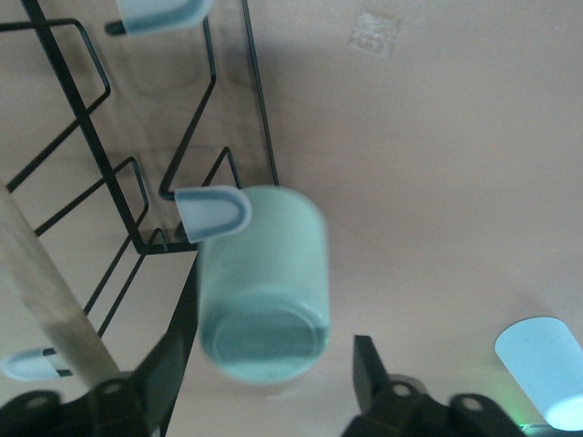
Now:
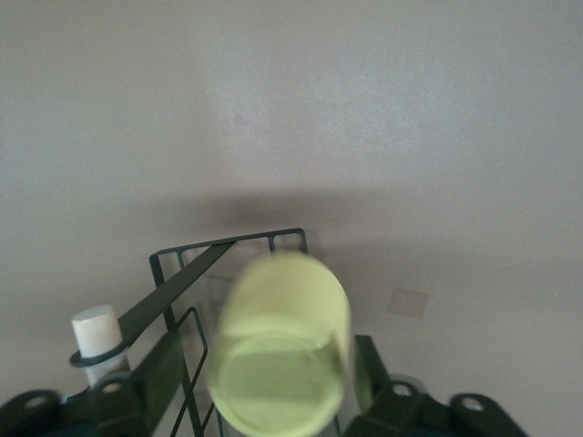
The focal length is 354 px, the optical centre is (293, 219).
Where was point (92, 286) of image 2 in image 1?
out of view
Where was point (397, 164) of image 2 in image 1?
out of view
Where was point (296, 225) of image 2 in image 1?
out of view
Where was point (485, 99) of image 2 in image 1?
out of view
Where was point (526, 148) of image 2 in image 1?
out of view
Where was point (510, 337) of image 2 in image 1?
[487, 87]
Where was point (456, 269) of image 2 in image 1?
out of view
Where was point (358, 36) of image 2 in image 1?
out of view
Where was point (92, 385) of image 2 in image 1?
on the gripper
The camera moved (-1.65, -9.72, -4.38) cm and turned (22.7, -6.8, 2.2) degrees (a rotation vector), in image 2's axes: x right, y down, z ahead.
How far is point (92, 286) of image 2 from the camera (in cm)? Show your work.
Same point in image 1: out of view, so can't triangulate
Depth ≈ 31.4 cm
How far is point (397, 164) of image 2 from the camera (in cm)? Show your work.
Same point in image 1: out of view, so can't triangulate
Depth ≈ 27.3 cm
